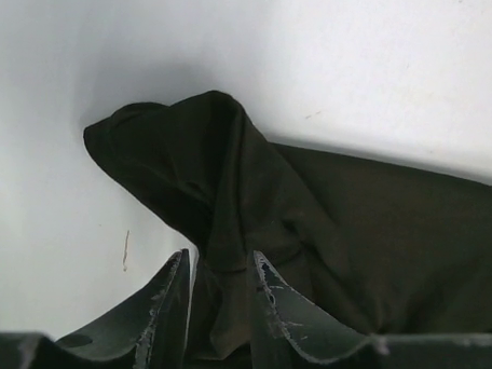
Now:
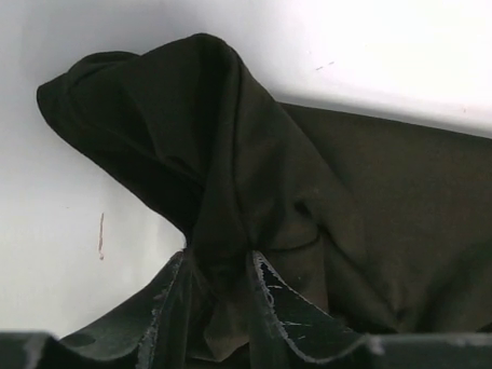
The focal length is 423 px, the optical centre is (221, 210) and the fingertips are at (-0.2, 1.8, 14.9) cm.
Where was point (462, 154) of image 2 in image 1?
[429, 189]
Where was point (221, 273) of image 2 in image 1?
[225, 281]
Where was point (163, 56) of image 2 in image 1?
[185, 107]
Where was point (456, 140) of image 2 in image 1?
[424, 177]
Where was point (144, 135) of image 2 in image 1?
[167, 167]
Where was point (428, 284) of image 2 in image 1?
[408, 301]
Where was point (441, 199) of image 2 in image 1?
[414, 226]
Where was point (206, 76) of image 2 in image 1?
[218, 123]
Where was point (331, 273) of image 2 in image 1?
[318, 286]
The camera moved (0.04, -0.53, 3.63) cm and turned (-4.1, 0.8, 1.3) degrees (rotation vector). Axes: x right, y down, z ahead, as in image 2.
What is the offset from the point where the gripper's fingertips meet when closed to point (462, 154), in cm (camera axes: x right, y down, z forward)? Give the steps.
Match in image 1: (429, 189)
Lens distortion: small
Corrected for the turn = (429, 189) rotated by (4.1, -0.8, -1.3) degrees = (422, 154)
Disparity in x = 422 − 462 = -40 px
Pixels from centre = 422 − 221 = 201 px
Depth = (focal length × move right − pixels from centre × move ahead) / disparity = (423 × 0.04 − 201 × 3.63) / (-40) = (16.92 − 729.63) / (-40) = -712.71 / (-40) = 17.8 cm
Right of the camera = (x − centre x) × depth / focal length = (462 − 221) × 17.8 / 423 = 10.1 cm
Down from the camera = (y − centre y) × depth / focal length = (154 − 210) × 17.8 / 423 = -2.4 cm
Offset = (right, down, depth) − fingertips = (10.1, -2.4, 17.8) − (-0.2, 1.8, 14.9) = (10.3, -4.2, 2.9) cm
Between the fingers? no
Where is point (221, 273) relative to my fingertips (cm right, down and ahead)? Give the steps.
Match in image 1: (225, 281)
Lens distortion: small
Corrected for the turn = (225, 281) rotated by (4.1, -0.8, -1.3) degrees = (220, 250)
Disparity in y = 250 − 273 = -23 px
Pixels from centre = 250 − 210 = 40 px
Depth = (focal length × move down − pixels from centre × move ahead) / disparity = (423 × (-0.53) − 40 × 3.63) / (-23) = (-224.19 − 145.2) / (-23) = -369.39 / (-23) = 16.1 cm
Right of the camera = (x − centre x) × depth / focal length = (221 − 221) × 16.1 / 423 = 0.0 cm
Down from the camera = (y − centre y) × depth / focal length = (273 − 210) × 16.1 / 423 = 2.4 cm
Offset = (right, down, depth) − fingertips = (0.0, 2.4, 16.1) − (-0.2, 1.8, 14.9) = (0.2, 0.6, 1.2) cm
Between the fingers? maybe
